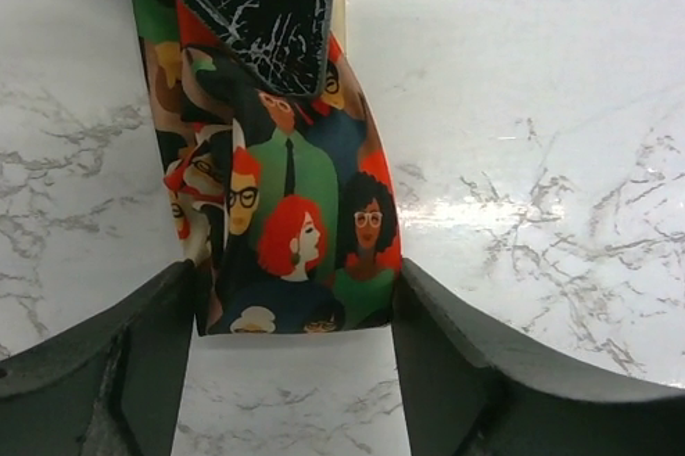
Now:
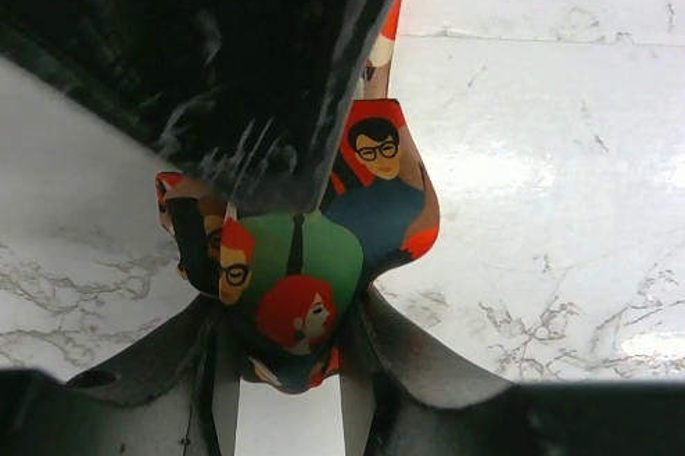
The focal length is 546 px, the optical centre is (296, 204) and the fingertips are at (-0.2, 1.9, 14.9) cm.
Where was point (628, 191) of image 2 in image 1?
[612, 42]
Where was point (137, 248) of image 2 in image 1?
[89, 116]
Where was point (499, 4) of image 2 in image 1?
out of view
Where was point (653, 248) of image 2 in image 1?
[647, 110]
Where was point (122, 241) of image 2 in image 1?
[72, 108]
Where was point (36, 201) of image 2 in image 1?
out of view
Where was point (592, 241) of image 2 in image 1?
[578, 102]
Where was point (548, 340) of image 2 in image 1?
[541, 222]
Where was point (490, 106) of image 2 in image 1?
out of view
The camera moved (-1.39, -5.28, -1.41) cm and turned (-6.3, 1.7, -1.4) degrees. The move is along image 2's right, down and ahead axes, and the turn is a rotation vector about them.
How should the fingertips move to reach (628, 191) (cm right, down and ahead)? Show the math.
In image 1: (612, 42)
Lens distortion: small
With the camera's turn undone = (612, 42) rotated by (6.3, -1.7, 1.4) degrees = (607, -14)
Parallax in y = -14 − 191 = -205 px
Pixels from centre = -14 − 204 = -218 px
Depth = (focal length × move down − pixels from centre × move ahead) ÷ parallax = (546 × (-5.28) − (-218) × (-1.41)) ÷ (-205) = (-2882.88 − 307.38) ÷ (-205) = -3190.26 ÷ (-205) = 15.6 cm
Right of the camera = (x − centre x) × depth ÷ focal length = (628 − 296) × 15.6 ÷ 546 = 9.5 cm
Down from the camera = (y − centre y) × depth ÷ focal length = (191 − 204) × 15.6 ÷ 546 = -0.4 cm
From the fingertips = (right, down, depth) − fingertips = (9.5, -0.4, 15.6) − (-0.2, 1.9, 14.9) = (9.7, -2.3, 0.7) cm
Between the fingers? no
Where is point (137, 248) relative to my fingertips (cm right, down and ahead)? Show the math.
In image 1: (89, 116)
Lens distortion: small
With the camera's turn undone = (89, 116) rotated by (6.3, -1.7, 1.4) degrees = (68, 46)
Parallax in y = 46 − 248 = -202 px
Pixels from centre = 46 − 204 = -158 px
Depth = (focal length × move down − pixels from centre × move ahead) ÷ parallax = (546 × (-5.28) − (-158) × (-1.41)) ÷ (-202) = (-2882.88 − 222.78) ÷ (-202) = -3105.66 ÷ (-202) = 15.4 cm
Right of the camera = (x − centre x) × depth ÷ focal length = (137 − 296) × 15.4 ÷ 546 = -4.5 cm
Down from the camera = (y − centre y) × depth ÷ focal length = (248 − 204) × 15.4 ÷ 546 = 1.2 cm
From the fingertips = (right, down, depth) − fingertips = (-4.5, 1.2, 15.4) − (-0.2, 1.9, 14.9) = (-4.3, -0.7, 0.5) cm
Between the fingers? maybe
